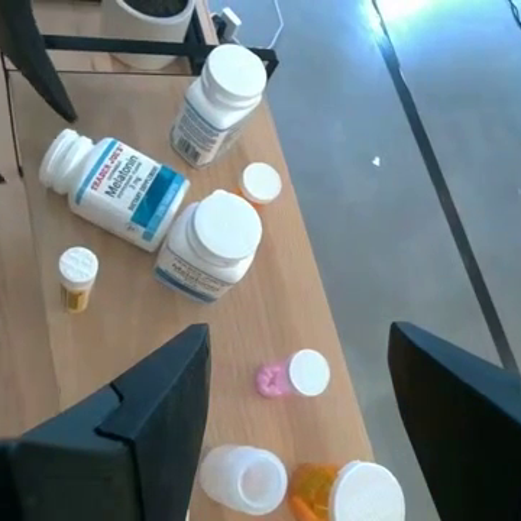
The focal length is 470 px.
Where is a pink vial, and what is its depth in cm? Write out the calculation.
Location: (300, 375)
Endpoints: (292, 357), (293, 394)
Apparent span = √((293 - 292)² + (394 - 357)²) = 37 px
Actual span ≈ 2.2 cm
Depth = focal length · actual span / apparent span = 470 · 2.2 / 37 = 27.9 cm
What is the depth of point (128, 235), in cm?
29.5
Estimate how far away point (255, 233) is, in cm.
25.9
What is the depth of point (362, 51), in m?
2.043
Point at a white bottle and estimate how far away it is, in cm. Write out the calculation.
Location: (126, 190)
Endpoints: (91, 220), (130, 147)
Apparent span = √((130 - 91)² + (220 - 147)²) = 83 px
Actual span ≈ 5.2 cm
Depth = focal length · actual span / apparent span = 470 · 5.2 / 83 = 29.4 cm
